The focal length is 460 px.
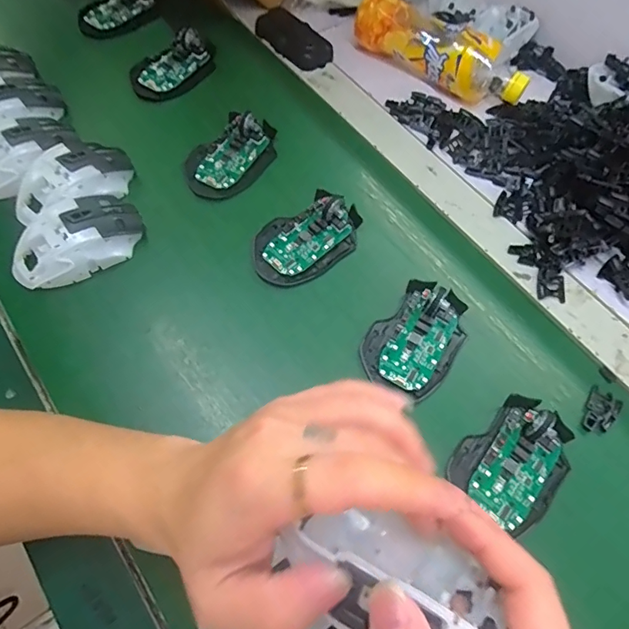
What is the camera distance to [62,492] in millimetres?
242

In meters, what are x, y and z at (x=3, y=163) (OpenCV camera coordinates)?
(-0.292, -0.142, 0.431)

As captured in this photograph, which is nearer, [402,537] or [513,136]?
[402,537]

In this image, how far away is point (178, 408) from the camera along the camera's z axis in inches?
14.47

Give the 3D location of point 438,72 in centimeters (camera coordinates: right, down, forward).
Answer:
(14.6, -28.5, 54.0)

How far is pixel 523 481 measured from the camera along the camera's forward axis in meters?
0.352

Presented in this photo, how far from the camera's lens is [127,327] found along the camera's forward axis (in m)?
0.402

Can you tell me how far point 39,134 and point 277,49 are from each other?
0.293 meters

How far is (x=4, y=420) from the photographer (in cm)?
28.1

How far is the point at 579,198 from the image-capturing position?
0.449 meters

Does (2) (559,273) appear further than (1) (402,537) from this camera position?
Yes

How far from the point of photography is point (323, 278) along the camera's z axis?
1.420ft

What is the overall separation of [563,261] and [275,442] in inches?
14.96

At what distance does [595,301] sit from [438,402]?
0.195 metres

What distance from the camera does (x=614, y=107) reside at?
0.482 meters

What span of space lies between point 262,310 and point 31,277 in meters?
0.203

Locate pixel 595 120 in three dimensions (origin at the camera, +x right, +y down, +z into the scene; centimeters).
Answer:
(29.1, -20.1, 47.4)

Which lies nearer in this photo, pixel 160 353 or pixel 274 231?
pixel 160 353

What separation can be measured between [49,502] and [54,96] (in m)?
0.442

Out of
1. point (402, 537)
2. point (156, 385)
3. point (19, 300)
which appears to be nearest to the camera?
point (402, 537)

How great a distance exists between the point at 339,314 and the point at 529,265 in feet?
0.652

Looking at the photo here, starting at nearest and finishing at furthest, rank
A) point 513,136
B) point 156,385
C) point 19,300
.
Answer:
1. point 156,385
2. point 19,300
3. point 513,136

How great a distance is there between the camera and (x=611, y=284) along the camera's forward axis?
454 mm
